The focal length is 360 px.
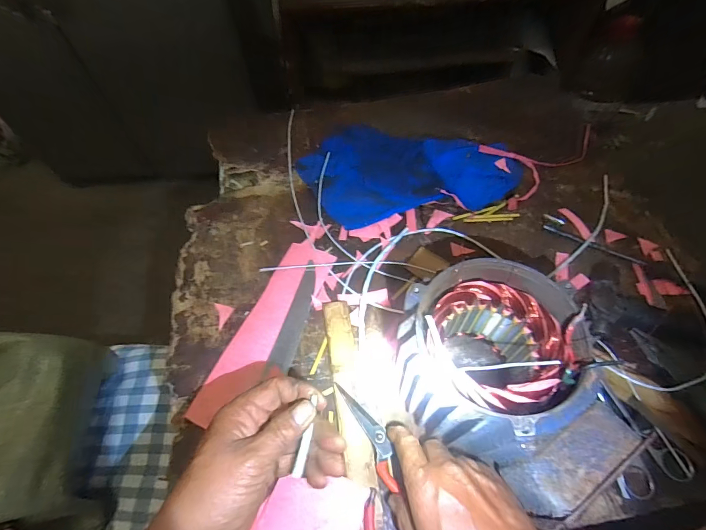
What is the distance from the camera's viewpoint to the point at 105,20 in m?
1.151

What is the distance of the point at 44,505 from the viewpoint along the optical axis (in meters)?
0.433

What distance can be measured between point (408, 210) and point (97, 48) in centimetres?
127.0

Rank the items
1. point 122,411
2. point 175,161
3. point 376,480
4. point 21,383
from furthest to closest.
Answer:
1. point 175,161
2. point 122,411
3. point 21,383
4. point 376,480

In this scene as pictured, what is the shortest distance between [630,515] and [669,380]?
0.152 m

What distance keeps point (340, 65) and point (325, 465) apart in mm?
1644

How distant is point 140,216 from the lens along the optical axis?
4.431ft

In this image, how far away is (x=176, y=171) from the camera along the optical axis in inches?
58.86

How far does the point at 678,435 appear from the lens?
377mm

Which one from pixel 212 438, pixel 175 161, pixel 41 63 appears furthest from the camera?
pixel 175 161

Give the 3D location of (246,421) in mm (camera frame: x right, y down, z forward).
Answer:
(-85, 125, 284)

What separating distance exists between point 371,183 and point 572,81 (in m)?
1.275

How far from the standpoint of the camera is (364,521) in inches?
13.70

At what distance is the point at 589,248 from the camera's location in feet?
1.655

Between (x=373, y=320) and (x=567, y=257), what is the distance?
29.0cm

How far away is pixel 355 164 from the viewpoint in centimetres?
60.4

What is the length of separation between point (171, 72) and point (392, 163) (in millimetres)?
1186

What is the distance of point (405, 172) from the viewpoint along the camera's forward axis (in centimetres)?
59.0

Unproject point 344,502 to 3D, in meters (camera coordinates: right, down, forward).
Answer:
(-0.009, 0.237, 0.356)

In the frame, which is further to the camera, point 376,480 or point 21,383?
point 21,383

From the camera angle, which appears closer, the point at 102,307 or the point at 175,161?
the point at 102,307

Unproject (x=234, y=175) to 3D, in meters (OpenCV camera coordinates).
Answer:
(-0.216, -0.162, 0.645)
